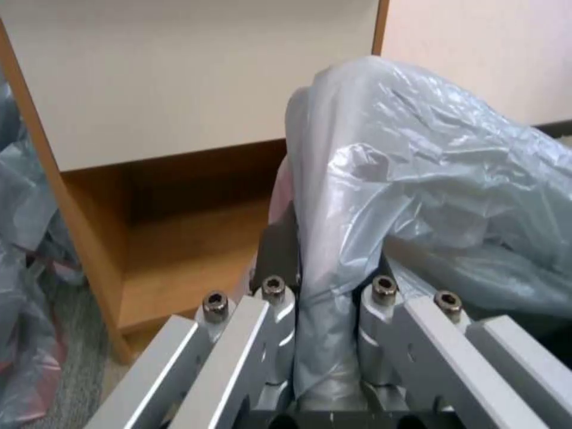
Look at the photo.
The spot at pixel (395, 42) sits 73.2 cm from the camera.
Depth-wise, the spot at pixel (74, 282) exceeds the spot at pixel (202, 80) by 25.0 cm.
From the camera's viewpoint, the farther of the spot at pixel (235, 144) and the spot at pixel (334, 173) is the spot at pixel (235, 144).
